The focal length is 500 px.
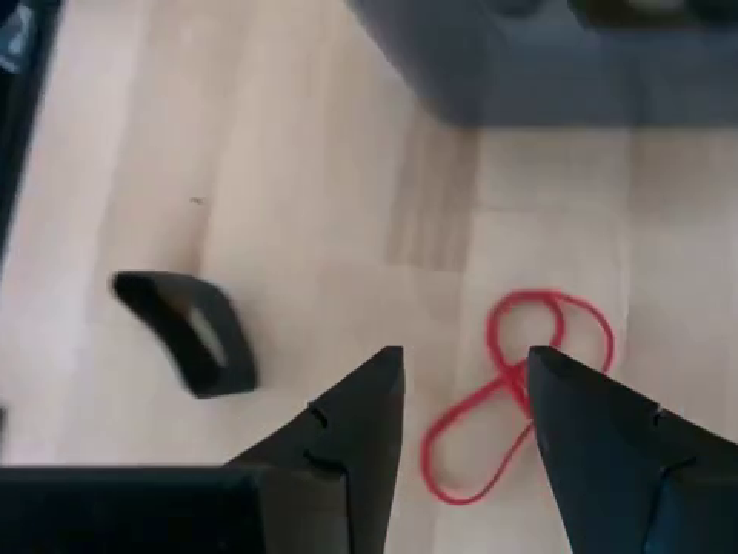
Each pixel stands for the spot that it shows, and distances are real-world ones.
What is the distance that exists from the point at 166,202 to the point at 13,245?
73mm

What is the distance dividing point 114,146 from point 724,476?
0.720 ft

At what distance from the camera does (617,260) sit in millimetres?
137

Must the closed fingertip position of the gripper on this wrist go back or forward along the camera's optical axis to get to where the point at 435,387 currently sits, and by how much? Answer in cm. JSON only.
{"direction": "forward", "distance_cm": 4.1}

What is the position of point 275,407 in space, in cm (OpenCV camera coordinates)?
(-3.0, 4.2, 16.4)

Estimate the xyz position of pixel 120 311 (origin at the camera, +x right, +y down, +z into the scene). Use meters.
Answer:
(-0.090, 0.013, 0.190)

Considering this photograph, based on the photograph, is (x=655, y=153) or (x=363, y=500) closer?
(x=363, y=500)

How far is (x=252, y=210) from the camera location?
0.179m

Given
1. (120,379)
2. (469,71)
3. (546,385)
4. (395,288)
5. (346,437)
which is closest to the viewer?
(346,437)

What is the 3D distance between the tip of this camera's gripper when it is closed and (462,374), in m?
0.040

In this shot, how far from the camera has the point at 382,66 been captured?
0.172m

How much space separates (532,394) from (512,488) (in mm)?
52

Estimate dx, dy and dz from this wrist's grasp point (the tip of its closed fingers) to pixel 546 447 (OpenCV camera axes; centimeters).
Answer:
(1.3, 1.3, -1.7)

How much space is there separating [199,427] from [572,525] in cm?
13.0

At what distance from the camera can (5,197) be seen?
219 millimetres

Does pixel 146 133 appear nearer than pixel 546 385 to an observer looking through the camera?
No

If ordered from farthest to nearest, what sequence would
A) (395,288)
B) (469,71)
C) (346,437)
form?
(395,288)
(469,71)
(346,437)

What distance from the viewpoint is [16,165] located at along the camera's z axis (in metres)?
0.220

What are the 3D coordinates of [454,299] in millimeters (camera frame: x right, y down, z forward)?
(26, 7, 151)

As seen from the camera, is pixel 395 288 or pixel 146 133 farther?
pixel 146 133

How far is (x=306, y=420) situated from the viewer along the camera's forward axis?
7.1cm

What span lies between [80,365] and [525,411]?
0.160m

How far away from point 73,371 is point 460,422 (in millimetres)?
145

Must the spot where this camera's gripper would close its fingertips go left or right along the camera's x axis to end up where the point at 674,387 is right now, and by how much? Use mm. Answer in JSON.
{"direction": "right", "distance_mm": 62}

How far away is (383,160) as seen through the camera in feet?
0.544

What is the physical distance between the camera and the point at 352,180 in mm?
168

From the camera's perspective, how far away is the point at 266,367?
6.58 inches
